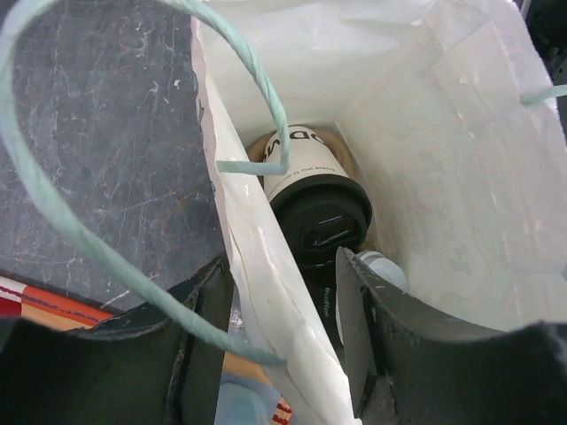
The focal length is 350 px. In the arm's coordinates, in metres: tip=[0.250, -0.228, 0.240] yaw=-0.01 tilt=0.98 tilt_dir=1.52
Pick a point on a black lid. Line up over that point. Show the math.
Black lid: at (314, 204)
Going straight down, the gripper lands at: (284, 257)
Error right in the image ≈ 0.027 m
Error up in the image ≈ 0.035 m
Image right, in the arm's axes = (cos(yaw), sin(yaw)) = (cos(-0.01), sin(-0.01)) = (1.000, -0.010)
Image up, in the arm's axes = (-sin(yaw), cos(yaw)) = (0.010, 1.000)
Move = error right · image right + error up · image up = 0.027 · (1.000, -0.010) + 0.035 · (0.010, 1.000) = (0.027, 0.035) m
Target = tip + move = (0.250, -0.228) + (0.027, 0.035) = (0.277, -0.193) m
Distance to move = √(0.027² + 0.035²) = 0.044 m
Lined up before the move (within 0.02 m)? 0.044 ≥ 0.02, so no
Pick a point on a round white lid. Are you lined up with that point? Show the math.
Round white lid: at (383, 266)
Going straight down, the gripper lands at: (284, 257)
Error right in the image ≈ 0.082 m
Error up in the image ≈ -0.009 m
Image right, in the arm's axes = (cos(yaw), sin(yaw)) = (cos(-0.01), sin(-0.01)) = (1.000, -0.010)
Image up, in the arm's axes = (-sin(yaw), cos(yaw)) = (0.010, 1.000)
Move = error right · image right + error up · image up = 0.082 · (1.000, -0.010) + (-0.009) · (0.010, 1.000) = (0.082, -0.010) m
Target = tip + move = (0.250, -0.228) + (0.082, -0.010) = (0.332, -0.238) m
Distance to move = √(0.082² + (-0.010)²) = 0.083 m
Lined up (within 0.02 m)? 0.083 ≥ 0.02, so no
